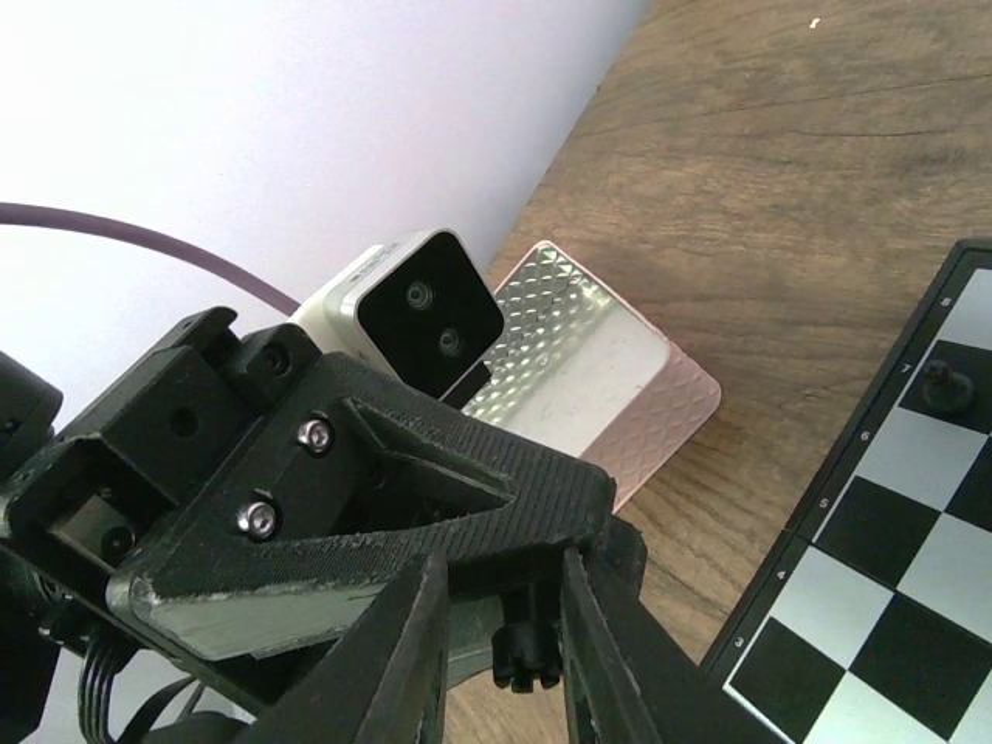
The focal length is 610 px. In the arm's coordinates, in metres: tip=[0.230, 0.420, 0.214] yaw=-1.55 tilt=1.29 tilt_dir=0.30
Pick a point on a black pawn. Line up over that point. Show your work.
Black pawn: pixel (949, 391)
Going straight down, the gripper lands at: (503, 590)
Offset right in the image ~ 0.064 m
Offset up in the image ~ 0.109 m
Image right, in the arm's axes = (cos(yaw), sin(yaw)) = (cos(-1.55), sin(-1.55)) = (0.021, -1.000)
Image up, in the arm's axes = (-sin(yaw), cos(yaw)) = (1.000, 0.021)
Move = offset right * image right + offset up * image up = 0.064 * (0.021, -1.000) + 0.109 * (1.000, 0.021) = (0.110, -0.062) m
New position = tip + move = (0.230, 0.420) + (0.110, -0.062) = (0.340, 0.358) m
Distance to move = sqrt(0.110**2 + (-0.062)**2) = 0.126 m
Already lined up (within 0.02 m)? 0.126 >= 0.02, so no
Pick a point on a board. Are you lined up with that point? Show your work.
Board: pixel (856, 639)
Going straight down, the gripper lands at: (503, 590)
Offset right in the image ~ 0.000 m
Offset up in the image ~ 0.036 m (measured parallel to the ground, though from here the point appears below the landing spot)
Image right, in the arm's axes = (cos(yaw), sin(yaw)) = (cos(-1.55), sin(-1.55)) = (0.021, -1.000)
Image up, in the arm's axes = (-sin(yaw), cos(yaw)) = (1.000, 0.021)
Move = offset right * image right + offset up * image up = 0.000 * (0.021, -1.000) + 0.036 * (1.000, 0.021) = (0.036, 0.001) m
New position = tip + move = (0.230, 0.420) + (0.036, 0.001) = (0.266, 0.421) m
Distance to move = sqrt(0.036**2 + 0.001**2) = 0.036 m
Lined up (within 0.02 m)? 0.036 >= 0.02, so no
